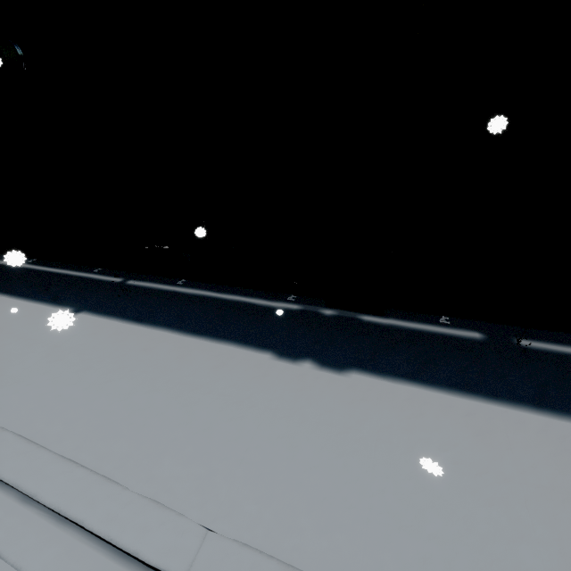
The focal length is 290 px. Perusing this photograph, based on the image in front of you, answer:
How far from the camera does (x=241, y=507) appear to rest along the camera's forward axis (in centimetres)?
257

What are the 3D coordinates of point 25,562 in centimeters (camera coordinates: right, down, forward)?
(-228, 243, 250)

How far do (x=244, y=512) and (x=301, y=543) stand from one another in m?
0.54

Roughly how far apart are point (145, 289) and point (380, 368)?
492cm

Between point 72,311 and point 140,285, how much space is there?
129cm

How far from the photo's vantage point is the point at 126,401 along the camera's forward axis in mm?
3641

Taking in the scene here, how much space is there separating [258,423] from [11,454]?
271 centimetres

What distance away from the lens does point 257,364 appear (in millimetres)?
4012

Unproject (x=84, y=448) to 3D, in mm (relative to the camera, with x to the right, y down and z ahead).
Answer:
(-2221, 1798, 3152)

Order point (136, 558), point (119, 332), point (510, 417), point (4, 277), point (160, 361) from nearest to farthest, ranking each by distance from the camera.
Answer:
point (136, 558)
point (510, 417)
point (160, 361)
point (119, 332)
point (4, 277)

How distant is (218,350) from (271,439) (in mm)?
1651

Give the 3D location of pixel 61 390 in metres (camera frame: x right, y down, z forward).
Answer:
(-3.05, 1.43, 3.88)

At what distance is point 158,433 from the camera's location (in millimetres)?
3236

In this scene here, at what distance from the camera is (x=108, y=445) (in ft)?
10.4

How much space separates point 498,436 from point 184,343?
13.6 ft

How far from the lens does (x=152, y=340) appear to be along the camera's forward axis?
4633mm

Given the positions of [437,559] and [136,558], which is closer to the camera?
[437,559]

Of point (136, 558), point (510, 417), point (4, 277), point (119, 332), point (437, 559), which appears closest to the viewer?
point (437, 559)

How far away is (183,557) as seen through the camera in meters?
2.28

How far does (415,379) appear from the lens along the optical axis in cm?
361

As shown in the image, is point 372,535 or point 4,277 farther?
point 4,277

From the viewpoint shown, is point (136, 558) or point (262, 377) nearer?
point (136, 558)

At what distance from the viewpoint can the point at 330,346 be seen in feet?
13.8
